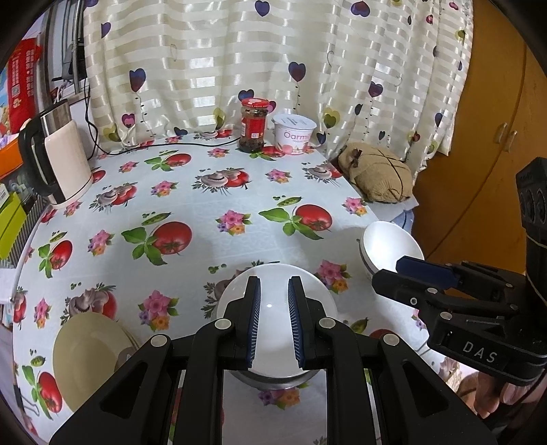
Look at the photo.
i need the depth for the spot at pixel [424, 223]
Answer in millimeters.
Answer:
849 mm
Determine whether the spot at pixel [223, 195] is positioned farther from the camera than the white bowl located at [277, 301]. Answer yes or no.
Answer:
yes
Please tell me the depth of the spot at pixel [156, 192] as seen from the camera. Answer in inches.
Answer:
14.5 in
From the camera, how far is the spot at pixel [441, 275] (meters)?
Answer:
0.122 m
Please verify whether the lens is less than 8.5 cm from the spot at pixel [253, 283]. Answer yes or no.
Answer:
no
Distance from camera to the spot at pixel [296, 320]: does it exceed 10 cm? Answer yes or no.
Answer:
no
